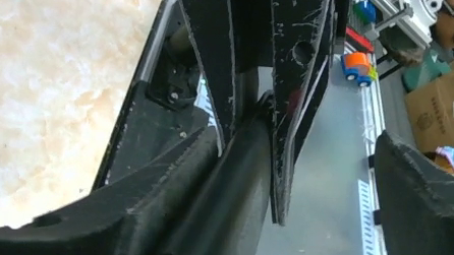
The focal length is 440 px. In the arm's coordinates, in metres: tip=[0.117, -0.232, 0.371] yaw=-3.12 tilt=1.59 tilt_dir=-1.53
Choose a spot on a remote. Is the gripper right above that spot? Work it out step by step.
Remote: pixel (232, 185)
Spot straight below the gripper: (264, 156)
Offset right in the image ≈ -0.024 m
Offset up in the image ≈ -0.026 m
Image right, in the arm's axes = (cos(yaw), sin(yaw)) = (cos(-3.12), sin(-3.12)) = (-1.000, -0.022)
Image up, in the arm's axes = (-sin(yaw), cos(yaw)) = (0.022, -1.000)
Move = offset right × image right + offset up × image up = -0.024 × (-1.000, -0.022) + (-0.026) × (0.022, -1.000) = (0.023, 0.027) m
Goal = tip + move = (0.117, -0.232) + (0.023, 0.027) = (0.140, -0.205) m
Length of the move = √(0.023² + 0.027²) = 0.035 m
Lined up (within 0.02 m)? 0.035 ≥ 0.02, so no
